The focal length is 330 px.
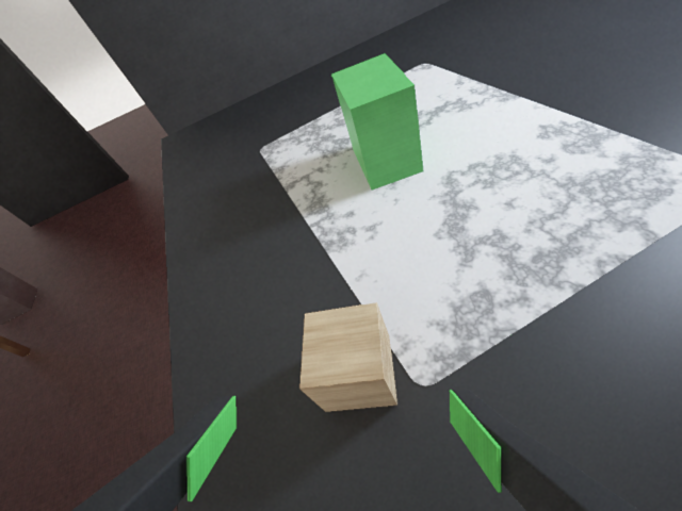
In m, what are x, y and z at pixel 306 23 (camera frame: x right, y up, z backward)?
(-0.075, 0.501, -0.713)

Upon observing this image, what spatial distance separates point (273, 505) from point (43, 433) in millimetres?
1853

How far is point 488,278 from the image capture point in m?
0.258

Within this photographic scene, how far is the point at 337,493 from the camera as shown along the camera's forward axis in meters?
0.197

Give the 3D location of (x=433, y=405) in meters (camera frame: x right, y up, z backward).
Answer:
(0.060, -0.097, -0.213)

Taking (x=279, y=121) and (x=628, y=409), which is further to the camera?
(x=279, y=121)

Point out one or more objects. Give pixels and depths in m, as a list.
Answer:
- block (347, 359): 0.195 m

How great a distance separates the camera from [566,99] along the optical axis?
1.216 feet

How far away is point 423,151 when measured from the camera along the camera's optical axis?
38.1 centimetres

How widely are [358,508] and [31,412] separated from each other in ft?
6.684

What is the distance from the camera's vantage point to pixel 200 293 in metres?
0.336

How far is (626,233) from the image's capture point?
250 millimetres

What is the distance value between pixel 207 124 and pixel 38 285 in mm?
2363

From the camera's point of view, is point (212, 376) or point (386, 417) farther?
point (212, 376)

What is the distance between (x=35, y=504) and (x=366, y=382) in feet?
5.868

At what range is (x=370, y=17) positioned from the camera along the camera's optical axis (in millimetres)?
753

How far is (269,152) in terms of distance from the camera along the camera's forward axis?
1.571 ft

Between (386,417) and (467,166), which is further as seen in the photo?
(467,166)
